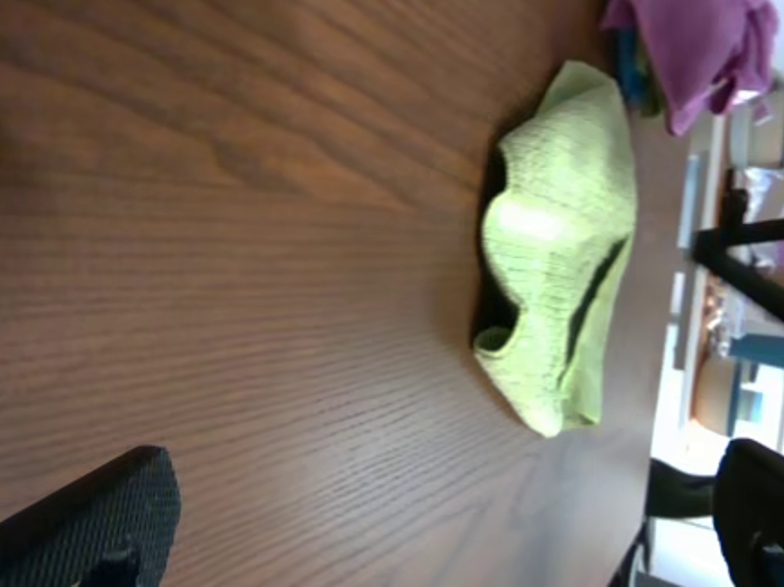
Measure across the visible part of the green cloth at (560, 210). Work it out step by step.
True size ≈ 24.6 cm
Opposite edges: (523, 419), (587, 65)
Apparent size = √((587 − 523)² + (419 − 65)²) = 360 px
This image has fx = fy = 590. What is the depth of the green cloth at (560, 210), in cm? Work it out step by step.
Distance = focal length × true size / apparent size = 590 × 24.6 / 360 = 40.3 cm
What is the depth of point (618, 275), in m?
0.497
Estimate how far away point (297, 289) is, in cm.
21.1
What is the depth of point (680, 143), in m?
0.819
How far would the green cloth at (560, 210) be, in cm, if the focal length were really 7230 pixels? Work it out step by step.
Distance = focal length × true size / apparent size = 7230 × 24.6 / 360 = 494.1 cm
